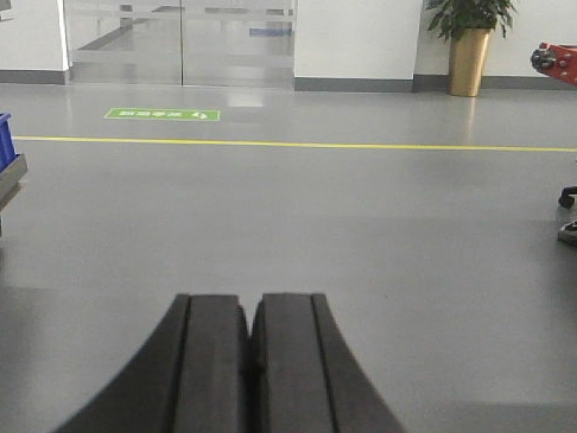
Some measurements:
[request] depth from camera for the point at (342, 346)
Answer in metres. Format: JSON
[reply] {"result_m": 0.10}
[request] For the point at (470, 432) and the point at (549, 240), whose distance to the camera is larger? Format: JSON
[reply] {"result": "point at (549, 240)"}
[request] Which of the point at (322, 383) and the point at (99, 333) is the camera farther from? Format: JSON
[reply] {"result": "point at (99, 333)"}
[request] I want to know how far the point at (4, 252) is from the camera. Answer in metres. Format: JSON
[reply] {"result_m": 2.02}
